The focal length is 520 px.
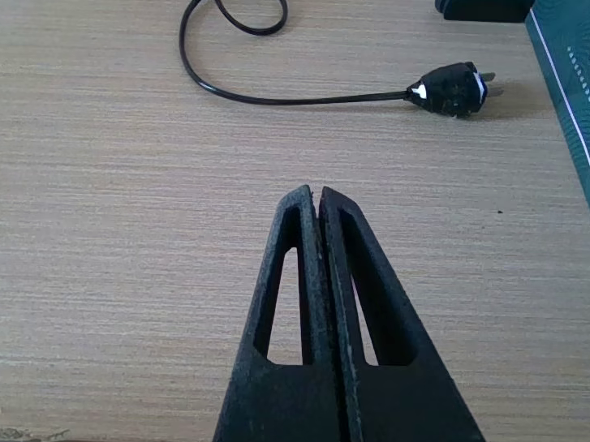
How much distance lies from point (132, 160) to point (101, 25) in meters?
0.12

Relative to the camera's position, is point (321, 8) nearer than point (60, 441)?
No

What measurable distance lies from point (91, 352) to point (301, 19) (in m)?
0.25

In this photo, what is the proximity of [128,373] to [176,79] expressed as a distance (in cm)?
17.9

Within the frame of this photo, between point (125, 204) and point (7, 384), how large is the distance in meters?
0.10

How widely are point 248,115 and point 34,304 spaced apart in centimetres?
15.4

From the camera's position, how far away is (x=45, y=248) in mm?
256

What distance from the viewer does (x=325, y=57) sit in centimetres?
33.5

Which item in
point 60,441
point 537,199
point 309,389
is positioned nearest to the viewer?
point 309,389

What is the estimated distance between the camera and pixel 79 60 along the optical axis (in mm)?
323

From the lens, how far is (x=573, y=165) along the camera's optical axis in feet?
1.00

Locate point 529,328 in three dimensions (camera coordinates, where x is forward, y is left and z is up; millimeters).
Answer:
(251, -110, -51)

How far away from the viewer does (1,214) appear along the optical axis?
10.39 inches

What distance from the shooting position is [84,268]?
25.1cm

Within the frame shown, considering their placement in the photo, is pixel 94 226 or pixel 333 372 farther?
pixel 94 226

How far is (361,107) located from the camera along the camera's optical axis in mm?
317

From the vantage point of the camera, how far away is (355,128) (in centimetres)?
30.7

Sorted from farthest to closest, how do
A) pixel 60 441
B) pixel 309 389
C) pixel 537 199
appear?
pixel 537 199
pixel 60 441
pixel 309 389

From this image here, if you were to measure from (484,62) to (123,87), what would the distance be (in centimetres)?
22.8

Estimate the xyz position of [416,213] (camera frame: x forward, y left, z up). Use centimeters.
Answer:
(28.0, -6.4, 0.4)

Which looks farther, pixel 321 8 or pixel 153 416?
pixel 321 8

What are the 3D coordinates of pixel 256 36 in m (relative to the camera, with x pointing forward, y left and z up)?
(0.343, 0.025, 0.121)

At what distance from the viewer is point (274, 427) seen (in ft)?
0.23
